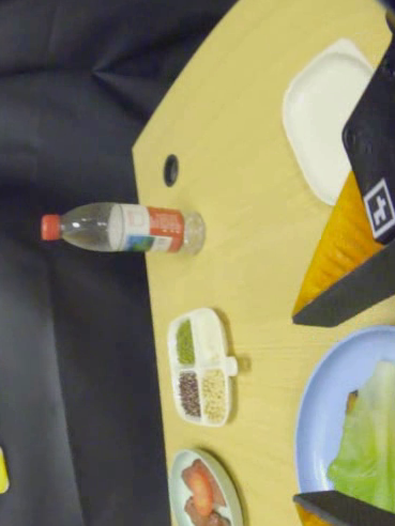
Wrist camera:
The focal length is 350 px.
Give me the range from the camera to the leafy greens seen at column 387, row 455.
roughly 6.8 inches

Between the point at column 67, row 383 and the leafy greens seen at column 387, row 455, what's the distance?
roughly 26.7 inches

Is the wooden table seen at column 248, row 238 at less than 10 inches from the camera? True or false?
false

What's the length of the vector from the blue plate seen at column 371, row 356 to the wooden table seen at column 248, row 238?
roughly 8.2 inches

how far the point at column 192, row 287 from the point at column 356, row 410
roughly 13.5 inches

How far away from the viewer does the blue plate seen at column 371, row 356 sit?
roughly 8.6 inches

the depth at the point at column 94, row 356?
roughly 27.3 inches

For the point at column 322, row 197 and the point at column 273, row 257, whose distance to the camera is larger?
the point at column 273, row 257

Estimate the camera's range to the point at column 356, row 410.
roughly 8.3 inches

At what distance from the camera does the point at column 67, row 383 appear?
roughly 25.3 inches

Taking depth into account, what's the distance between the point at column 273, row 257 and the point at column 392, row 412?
roughly 8.0 inches

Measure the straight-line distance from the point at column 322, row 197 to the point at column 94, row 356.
roughly 24.3 inches

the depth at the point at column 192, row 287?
roughly 20.4 inches

